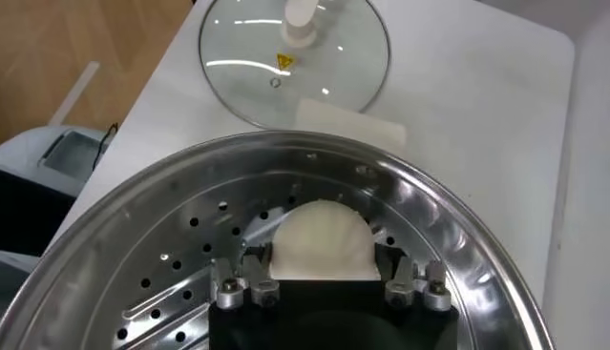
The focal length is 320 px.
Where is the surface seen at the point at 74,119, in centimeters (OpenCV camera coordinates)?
(-87.7, -21.1, 120.7)

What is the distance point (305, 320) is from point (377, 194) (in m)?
0.121

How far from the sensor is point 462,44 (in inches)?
19.77

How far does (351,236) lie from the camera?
23.1 cm

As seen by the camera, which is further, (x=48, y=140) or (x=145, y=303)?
(x=48, y=140)

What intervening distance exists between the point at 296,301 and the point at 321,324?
2.2 centimetres

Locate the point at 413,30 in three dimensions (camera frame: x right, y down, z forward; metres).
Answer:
(0.173, -0.229, 0.503)

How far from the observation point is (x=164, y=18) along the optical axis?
1364 mm

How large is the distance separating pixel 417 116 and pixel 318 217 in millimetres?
293

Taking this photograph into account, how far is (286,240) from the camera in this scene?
23.3cm

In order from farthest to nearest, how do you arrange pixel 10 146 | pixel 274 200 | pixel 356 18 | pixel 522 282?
pixel 10 146 > pixel 356 18 > pixel 274 200 > pixel 522 282

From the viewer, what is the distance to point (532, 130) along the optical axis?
46.3cm

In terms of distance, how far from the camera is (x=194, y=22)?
0.486 metres

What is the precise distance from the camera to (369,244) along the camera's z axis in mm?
234

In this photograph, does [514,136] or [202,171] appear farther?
[514,136]

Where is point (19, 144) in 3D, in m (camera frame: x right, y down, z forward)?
(-0.828, -0.088, 0.920)

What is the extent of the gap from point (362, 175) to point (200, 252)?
0.432 feet

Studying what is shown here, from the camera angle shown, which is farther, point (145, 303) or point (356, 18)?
point (356, 18)

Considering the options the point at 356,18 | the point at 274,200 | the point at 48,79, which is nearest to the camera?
the point at 274,200

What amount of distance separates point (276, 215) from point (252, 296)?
97mm

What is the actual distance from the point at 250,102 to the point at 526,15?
49.3cm

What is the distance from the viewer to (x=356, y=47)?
1.570ft

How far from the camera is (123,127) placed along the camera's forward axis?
0.424 m
